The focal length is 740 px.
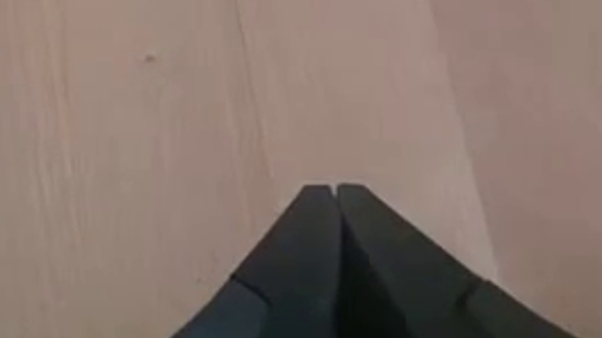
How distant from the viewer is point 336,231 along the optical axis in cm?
9.0

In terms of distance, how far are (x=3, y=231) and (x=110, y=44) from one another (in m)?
0.05

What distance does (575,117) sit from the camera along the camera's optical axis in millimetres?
170

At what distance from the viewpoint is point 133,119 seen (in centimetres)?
17.8

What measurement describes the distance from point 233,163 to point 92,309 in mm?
46

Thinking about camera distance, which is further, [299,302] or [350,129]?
[350,129]

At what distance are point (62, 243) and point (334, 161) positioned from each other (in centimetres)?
6.6

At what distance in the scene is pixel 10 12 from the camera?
0.613 ft

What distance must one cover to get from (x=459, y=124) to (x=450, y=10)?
28 millimetres

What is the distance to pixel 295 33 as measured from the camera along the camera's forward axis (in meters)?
0.18

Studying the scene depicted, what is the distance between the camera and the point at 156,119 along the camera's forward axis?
6.98 inches

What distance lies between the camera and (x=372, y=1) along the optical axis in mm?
179

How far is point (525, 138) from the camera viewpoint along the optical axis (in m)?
0.17

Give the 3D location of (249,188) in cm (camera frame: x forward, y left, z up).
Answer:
(17.2, 1.2, -0.4)

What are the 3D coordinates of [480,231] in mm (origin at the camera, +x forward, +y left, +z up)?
(166, -39, -13)

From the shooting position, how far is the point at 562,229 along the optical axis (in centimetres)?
16.5

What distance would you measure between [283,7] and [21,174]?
0.08m

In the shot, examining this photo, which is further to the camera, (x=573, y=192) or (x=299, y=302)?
(x=573, y=192)

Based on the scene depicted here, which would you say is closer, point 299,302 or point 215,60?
point 299,302

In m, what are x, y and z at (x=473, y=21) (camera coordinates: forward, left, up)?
(0.176, -0.041, 0.035)

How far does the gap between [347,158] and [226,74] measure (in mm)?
36
